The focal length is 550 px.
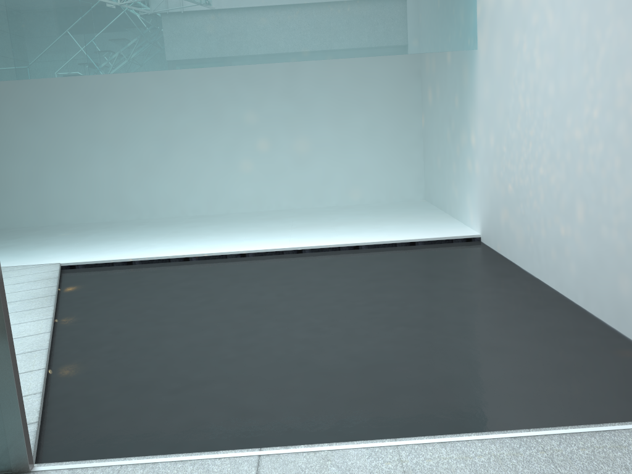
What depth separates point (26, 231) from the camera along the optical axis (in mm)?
6713

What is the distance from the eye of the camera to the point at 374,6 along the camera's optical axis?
449 cm

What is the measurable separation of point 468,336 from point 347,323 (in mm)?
658

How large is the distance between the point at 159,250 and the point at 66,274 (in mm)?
804

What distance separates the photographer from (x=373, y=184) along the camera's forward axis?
23.1ft

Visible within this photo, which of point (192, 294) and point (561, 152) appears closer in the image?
point (561, 152)

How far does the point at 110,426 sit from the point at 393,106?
218 inches

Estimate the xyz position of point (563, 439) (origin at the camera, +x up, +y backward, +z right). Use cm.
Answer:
(-71, -175, 79)

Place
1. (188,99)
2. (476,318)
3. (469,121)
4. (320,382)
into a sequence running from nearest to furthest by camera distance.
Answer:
(320,382) < (476,318) < (469,121) < (188,99)

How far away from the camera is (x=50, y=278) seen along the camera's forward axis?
4.28m

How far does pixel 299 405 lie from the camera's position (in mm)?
2187

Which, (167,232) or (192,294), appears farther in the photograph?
(167,232)

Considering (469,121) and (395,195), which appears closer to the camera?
(469,121)

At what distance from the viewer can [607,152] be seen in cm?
270

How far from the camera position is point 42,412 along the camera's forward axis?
2266mm

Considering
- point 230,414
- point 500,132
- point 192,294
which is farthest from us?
point 500,132

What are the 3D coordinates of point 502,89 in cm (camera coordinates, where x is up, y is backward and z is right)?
(95, -405, 138)

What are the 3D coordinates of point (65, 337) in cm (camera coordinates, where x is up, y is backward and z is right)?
(-68, -313, -143)

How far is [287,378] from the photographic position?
2426 mm

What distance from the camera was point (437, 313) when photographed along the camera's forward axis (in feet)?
10.2

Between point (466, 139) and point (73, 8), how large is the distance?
355 cm

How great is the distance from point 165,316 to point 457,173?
329cm

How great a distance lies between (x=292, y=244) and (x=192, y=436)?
2.99 meters
